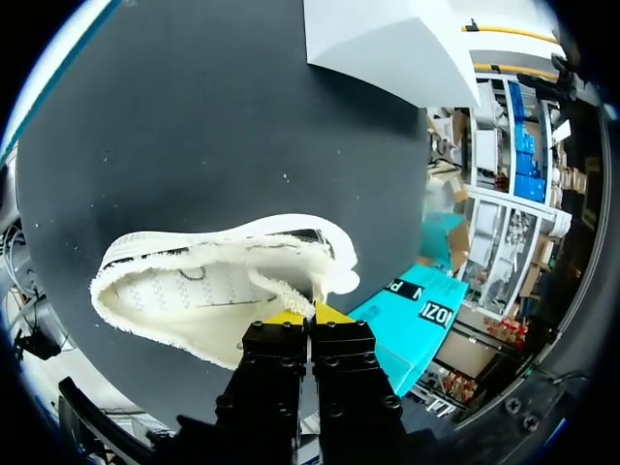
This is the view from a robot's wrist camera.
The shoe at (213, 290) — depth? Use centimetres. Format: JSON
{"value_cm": 15.5}
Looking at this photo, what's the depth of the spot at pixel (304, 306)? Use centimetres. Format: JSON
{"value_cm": 11.1}
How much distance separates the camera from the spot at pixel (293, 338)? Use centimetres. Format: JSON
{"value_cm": 8.1}
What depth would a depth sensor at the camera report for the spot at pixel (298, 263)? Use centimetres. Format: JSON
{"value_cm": 14.6}
